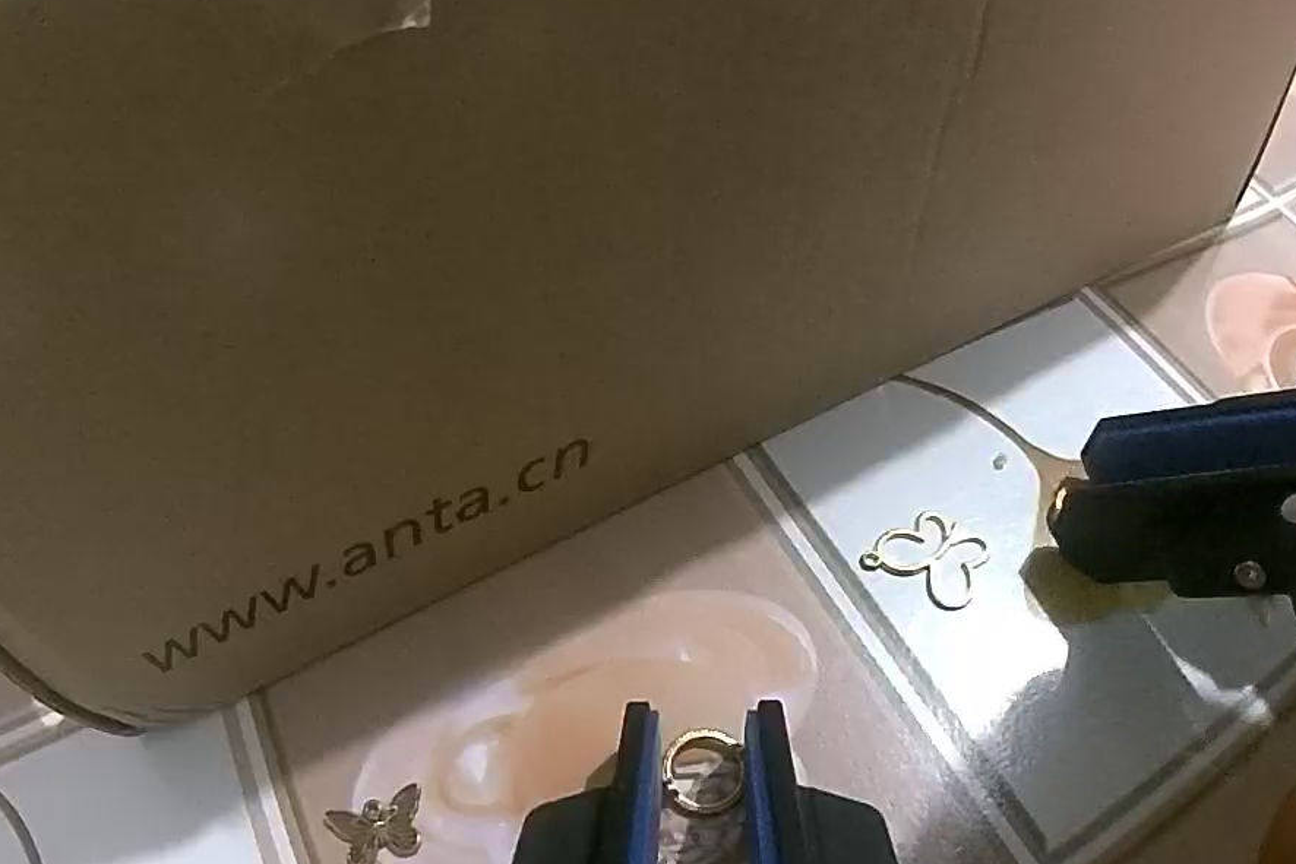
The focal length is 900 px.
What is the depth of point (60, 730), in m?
0.13
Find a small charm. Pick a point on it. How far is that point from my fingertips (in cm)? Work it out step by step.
Where the fingertips would meet: at (705, 745), depth: about 13.1 cm
Small charm: at (936, 553), depth: about 15.0 cm
Ahead = object depth - fingertip depth = 15.0 - 13.1 = 1.9 cm
Right of the fingertips: about 4.0 cm
Down from the fingertips: about -2.8 cm
Distance = sqrt(ahead^2 + right^2 + down^2) = sqrt(1.9^2 + 4.0^2 + (-2.8)^2) = 5.2 cm
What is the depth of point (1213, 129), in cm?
17.0
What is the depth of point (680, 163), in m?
0.10
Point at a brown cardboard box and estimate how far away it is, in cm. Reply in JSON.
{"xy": [198, 296], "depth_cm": 7.9}
